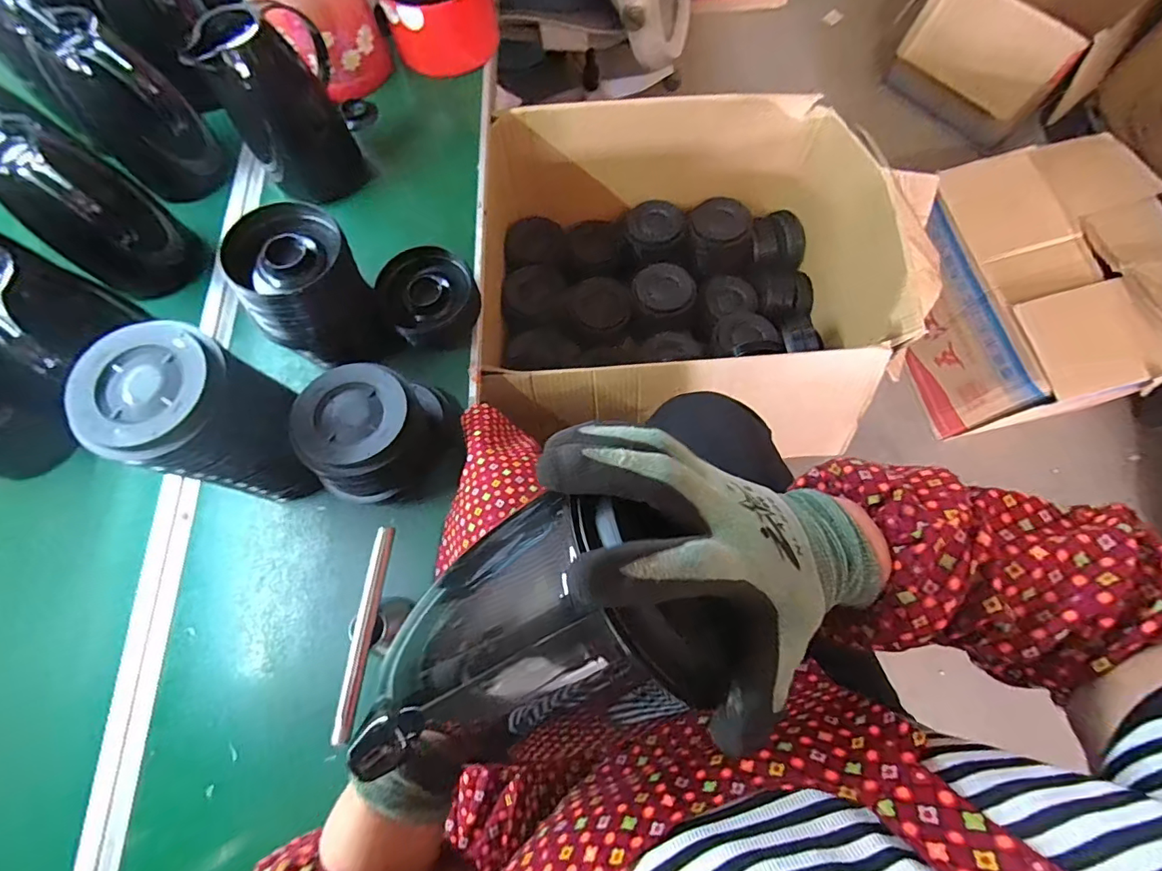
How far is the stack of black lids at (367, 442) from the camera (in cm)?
54.6
